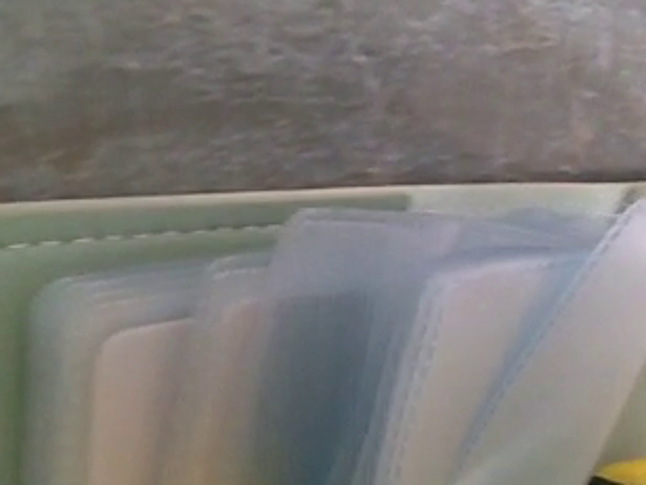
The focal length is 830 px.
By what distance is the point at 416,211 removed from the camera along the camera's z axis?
108mm

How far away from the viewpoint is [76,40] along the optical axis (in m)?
0.078

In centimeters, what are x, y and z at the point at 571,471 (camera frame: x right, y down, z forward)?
(4.3, 4.0, 13.9)

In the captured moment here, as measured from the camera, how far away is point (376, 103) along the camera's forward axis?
99 mm

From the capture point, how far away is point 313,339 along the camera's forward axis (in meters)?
0.095

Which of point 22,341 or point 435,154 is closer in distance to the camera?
point 22,341

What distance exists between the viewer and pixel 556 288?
0.389 feet

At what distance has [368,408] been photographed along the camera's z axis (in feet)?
0.336

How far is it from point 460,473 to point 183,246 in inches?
2.11

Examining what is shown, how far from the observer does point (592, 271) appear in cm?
12.5

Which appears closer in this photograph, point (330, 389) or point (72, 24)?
point (72, 24)

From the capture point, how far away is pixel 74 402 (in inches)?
3.24

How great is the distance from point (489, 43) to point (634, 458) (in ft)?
0.314

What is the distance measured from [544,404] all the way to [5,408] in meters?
0.079

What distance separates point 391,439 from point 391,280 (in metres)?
0.020

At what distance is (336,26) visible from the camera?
9.3 cm

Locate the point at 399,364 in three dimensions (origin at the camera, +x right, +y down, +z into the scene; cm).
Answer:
(1.0, 1.5, 10.2)

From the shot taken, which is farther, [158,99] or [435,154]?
[435,154]

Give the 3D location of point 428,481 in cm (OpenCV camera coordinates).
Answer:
(1.4, 3.2, 11.1)
